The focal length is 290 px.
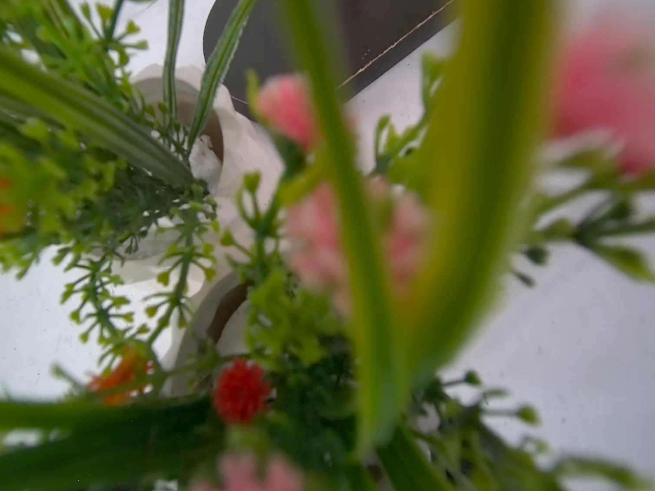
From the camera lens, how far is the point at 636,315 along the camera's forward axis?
0.15m

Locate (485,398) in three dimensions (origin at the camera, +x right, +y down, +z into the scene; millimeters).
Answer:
(72, 66, 146)

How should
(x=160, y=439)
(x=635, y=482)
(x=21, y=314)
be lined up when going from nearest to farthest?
(x=160, y=439)
(x=635, y=482)
(x=21, y=314)

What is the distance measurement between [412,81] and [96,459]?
8.52 inches

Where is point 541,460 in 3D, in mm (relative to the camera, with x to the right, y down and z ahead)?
(94, 89, 144)

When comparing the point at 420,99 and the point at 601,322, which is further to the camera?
the point at 420,99

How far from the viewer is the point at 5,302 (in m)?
0.18

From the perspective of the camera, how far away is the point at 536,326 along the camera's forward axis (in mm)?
157

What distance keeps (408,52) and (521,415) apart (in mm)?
197

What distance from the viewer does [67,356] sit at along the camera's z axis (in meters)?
0.17

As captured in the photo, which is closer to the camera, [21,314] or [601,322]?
[601,322]

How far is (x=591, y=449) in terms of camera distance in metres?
0.14

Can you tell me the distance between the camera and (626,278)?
15.8cm

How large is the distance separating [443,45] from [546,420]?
20.0 centimetres

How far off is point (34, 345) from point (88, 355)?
0.144ft

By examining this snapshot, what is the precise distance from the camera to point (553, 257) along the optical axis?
0.16 meters

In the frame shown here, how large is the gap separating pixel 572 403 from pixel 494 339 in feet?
0.13

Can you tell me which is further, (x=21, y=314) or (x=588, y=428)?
(x=21, y=314)

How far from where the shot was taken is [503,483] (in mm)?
67

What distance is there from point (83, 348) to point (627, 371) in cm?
29.1

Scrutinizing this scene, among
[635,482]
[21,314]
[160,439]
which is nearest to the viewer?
[160,439]

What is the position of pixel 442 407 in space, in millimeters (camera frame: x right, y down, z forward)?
(33, 44, 91)

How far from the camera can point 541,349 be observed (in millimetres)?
154
